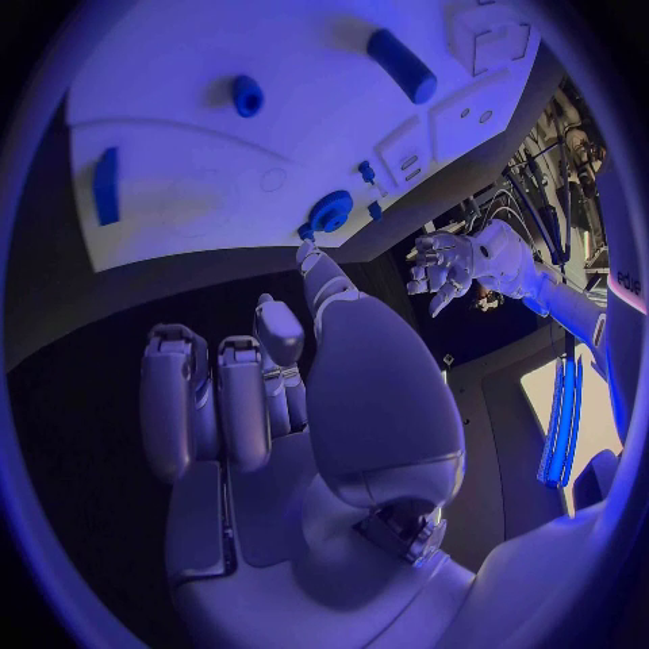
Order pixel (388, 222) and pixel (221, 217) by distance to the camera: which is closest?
pixel (221, 217)
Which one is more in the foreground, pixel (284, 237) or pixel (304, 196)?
pixel (304, 196)
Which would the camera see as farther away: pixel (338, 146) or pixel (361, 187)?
pixel (361, 187)
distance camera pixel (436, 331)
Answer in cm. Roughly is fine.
269 cm
